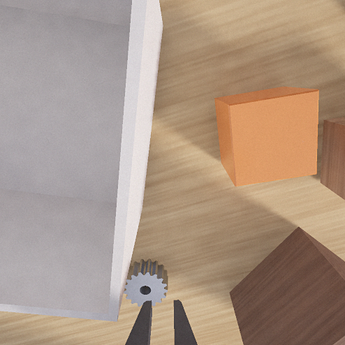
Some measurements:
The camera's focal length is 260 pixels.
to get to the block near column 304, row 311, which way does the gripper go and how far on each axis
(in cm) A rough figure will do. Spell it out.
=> six centimetres right, two centimetres down, two centimetres forward
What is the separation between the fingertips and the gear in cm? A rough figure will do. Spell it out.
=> five centimetres
